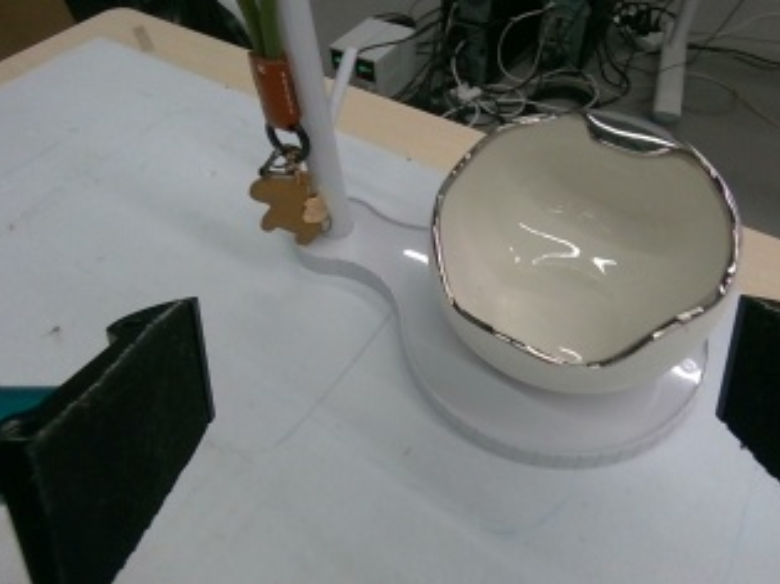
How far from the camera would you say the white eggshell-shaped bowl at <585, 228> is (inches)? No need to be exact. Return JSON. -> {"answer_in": 12}
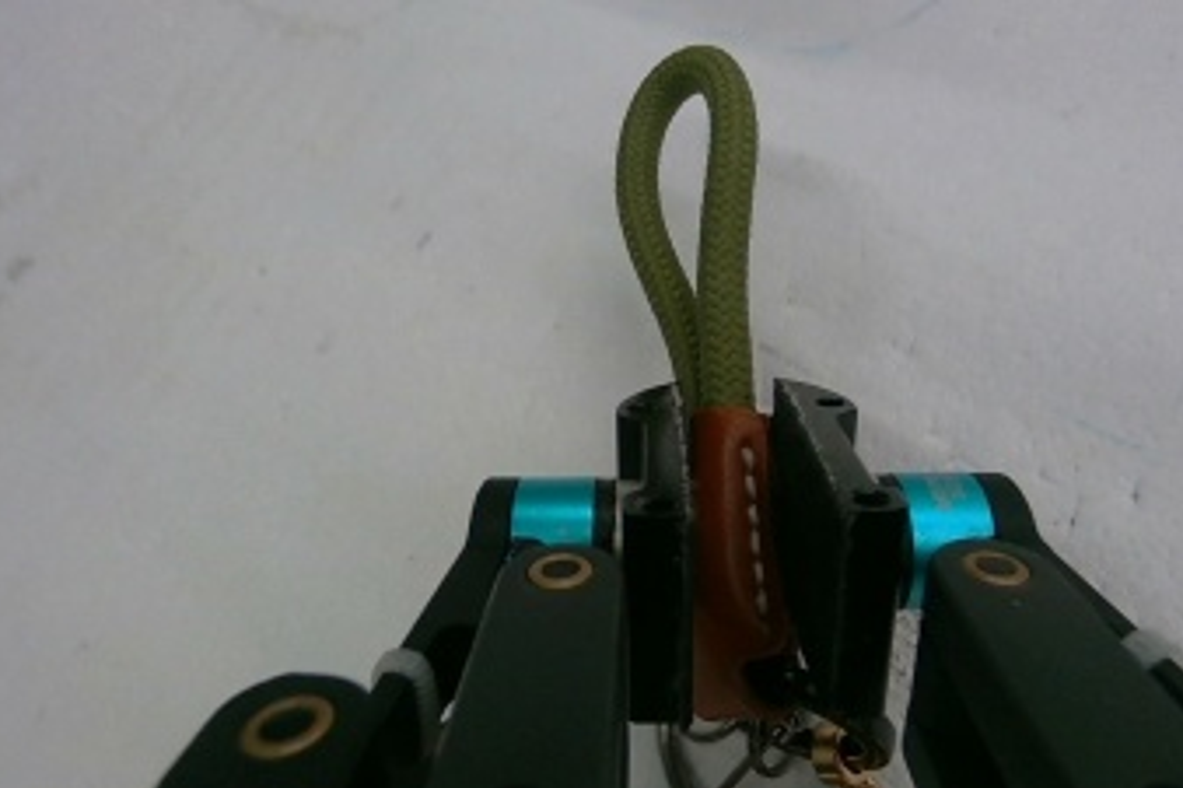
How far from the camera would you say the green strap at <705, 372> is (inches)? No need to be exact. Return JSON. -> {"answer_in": 4}
